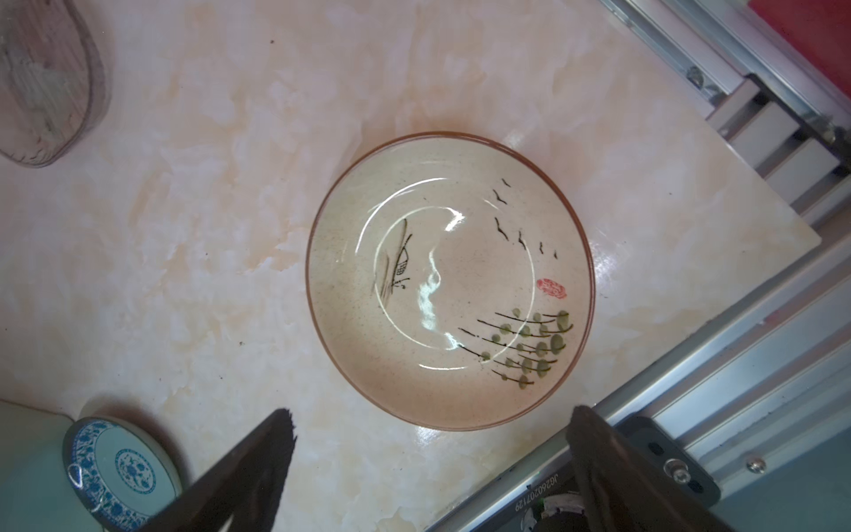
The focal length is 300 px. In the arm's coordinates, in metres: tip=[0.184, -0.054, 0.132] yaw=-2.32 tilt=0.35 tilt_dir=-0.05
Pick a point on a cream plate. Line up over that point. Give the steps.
Cream plate: pixel (450, 268)
Where the gripper would land: (465, 294)
Offset right in the image: about -0.011 m
Offset up in the image: about 0.016 m
Image right, in the arm's axes = (cos(yaw), sin(yaw)) = (cos(-2.32), sin(-2.32)) = (-0.681, -0.732)
Image up, in the arm's axes = (-sin(yaw), cos(yaw)) = (0.732, -0.681)
Move = offset right * image right + offset up * image up = -0.011 * (-0.681, -0.732) + 0.016 * (0.732, -0.681) = (0.019, -0.003) m
New position = tip + move = (0.184, -0.054) + (0.019, -0.003) = (0.203, -0.057) m
Length of the move = sqrt(0.019^2 + (-0.003)^2) = 0.019 m
Already lined up (within 0.02 m)? 0.019 < 0.02, so yes
